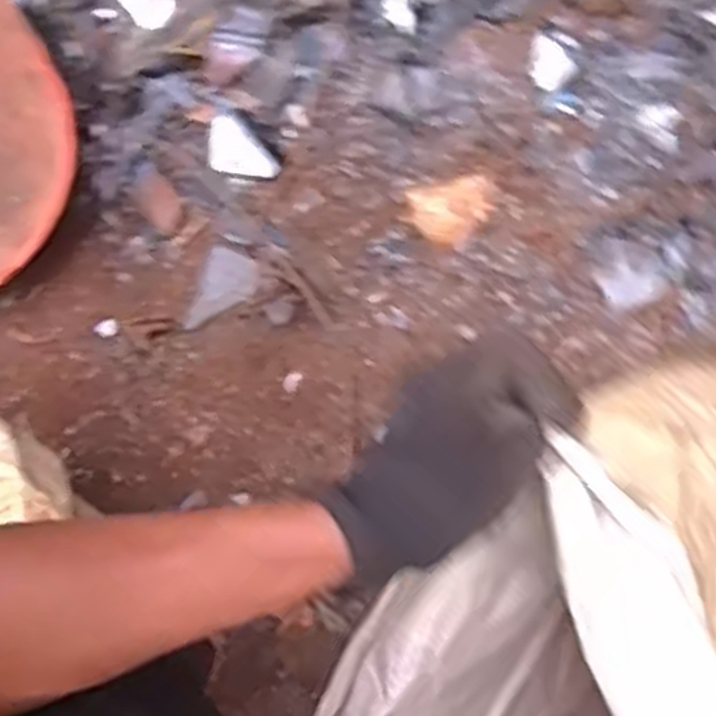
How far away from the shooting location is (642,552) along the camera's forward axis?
1.567 feet

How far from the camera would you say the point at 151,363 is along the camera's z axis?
4.484 feet

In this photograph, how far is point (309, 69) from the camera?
134.8 cm

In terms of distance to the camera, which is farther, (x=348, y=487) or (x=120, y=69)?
(x=120, y=69)

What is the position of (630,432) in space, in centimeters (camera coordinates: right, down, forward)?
(15.1, 4.2, 57.1)

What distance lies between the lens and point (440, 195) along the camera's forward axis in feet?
4.225

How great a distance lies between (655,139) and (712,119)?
0.067 m

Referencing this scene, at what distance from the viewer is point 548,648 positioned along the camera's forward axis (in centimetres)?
65.0

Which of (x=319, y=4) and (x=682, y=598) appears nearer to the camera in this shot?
(x=682, y=598)

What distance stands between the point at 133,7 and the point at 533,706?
105.5 cm

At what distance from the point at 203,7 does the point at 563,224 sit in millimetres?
551

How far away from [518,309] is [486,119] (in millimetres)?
258

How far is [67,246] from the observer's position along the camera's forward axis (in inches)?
54.57

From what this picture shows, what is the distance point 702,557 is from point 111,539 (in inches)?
14.00

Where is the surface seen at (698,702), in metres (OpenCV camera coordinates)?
(0.150, 0.153, 0.458)

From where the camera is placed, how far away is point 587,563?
18.78 inches

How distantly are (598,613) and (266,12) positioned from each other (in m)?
1.063

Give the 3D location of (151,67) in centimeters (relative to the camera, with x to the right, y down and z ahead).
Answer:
(-28.4, -39.9, 136.3)

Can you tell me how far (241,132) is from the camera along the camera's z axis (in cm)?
135.1

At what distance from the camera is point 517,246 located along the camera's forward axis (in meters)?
1.286
